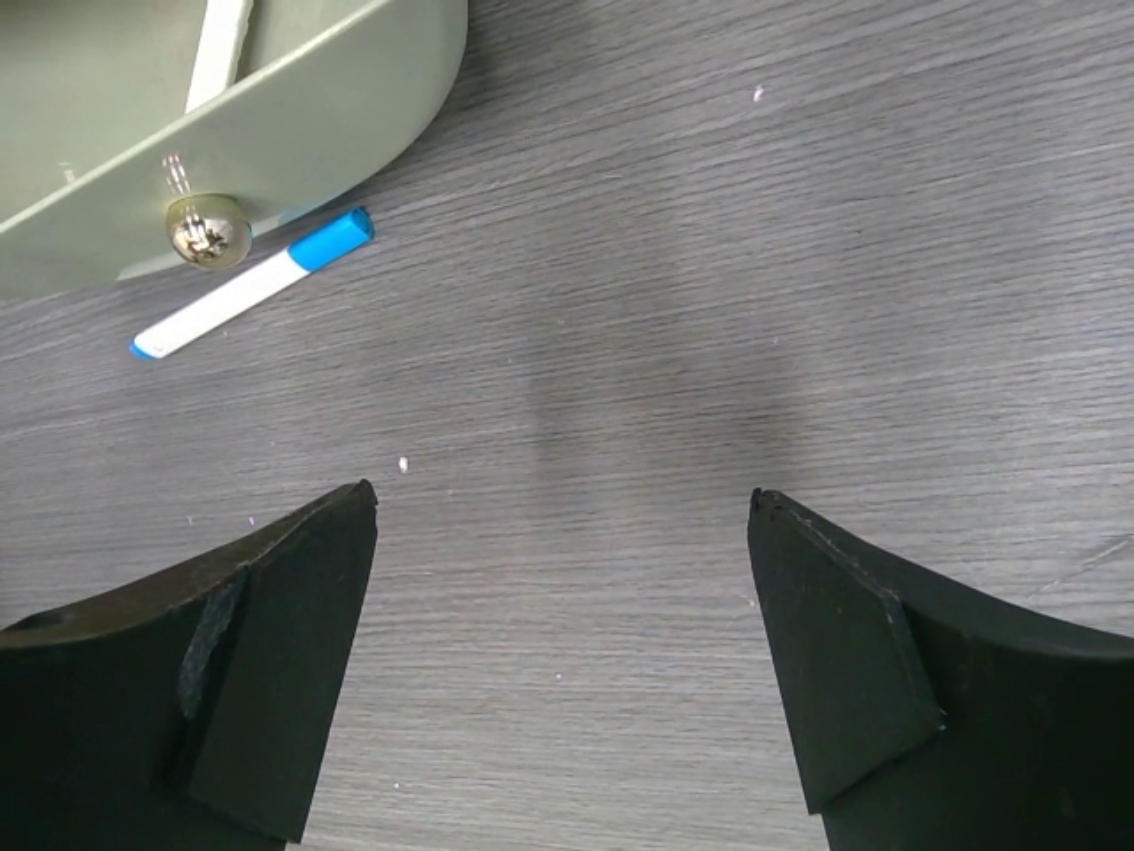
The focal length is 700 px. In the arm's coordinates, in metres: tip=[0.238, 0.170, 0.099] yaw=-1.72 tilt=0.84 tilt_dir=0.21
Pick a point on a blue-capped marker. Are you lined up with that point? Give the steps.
Blue-capped marker: pixel (351, 229)
Where the gripper would land, going straight down: (655, 456)
Gap right in the image ≈ -0.106 m
Gap up in the image ≈ 0.076 m
Image right, in the arm's axes = (cos(yaw), sin(yaw)) = (cos(-1.72), sin(-1.72)) = (-0.149, -0.989)
Image up, in the arm's axes = (-sin(yaw), cos(yaw)) = (0.989, -0.149)
Move = gap right × image right + gap up × image up = -0.106 × (-0.149, -0.989) + 0.076 × (0.989, -0.149) = (0.091, 0.094) m
Target = tip + move = (0.238, 0.170) + (0.091, 0.094) = (0.329, 0.264) m
Distance to move = √(0.091² + 0.094²) = 0.131 m
Lined up (within 0.02 m)? 0.131 ≥ 0.02, so no
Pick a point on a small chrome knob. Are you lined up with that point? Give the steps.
Small chrome knob: pixel (206, 226)
Where the gripper would land, going straight down: (655, 456)
Gap right in the image ≈ -0.114 m
Gap up in the image ≈ 0.069 m
Image right, in the arm's axes = (cos(yaw), sin(yaw)) = (cos(-1.72), sin(-1.72)) = (-0.149, -0.989)
Image up, in the arm's axes = (-sin(yaw), cos(yaw)) = (0.989, -0.149)
Move = gap right × image right + gap up × image up = -0.114 × (-0.149, -0.989) + 0.069 × (0.989, -0.149) = (0.085, 0.102) m
Target = tip + move = (0.238, 0.170) + (0.085, 0.102) = (0.323, 0.272) m
Distance to move = √(0.085² + 0.102²) = 0.133 m
Lined up (within 0.02 m)? 0.133 ≥ 0.02, so no
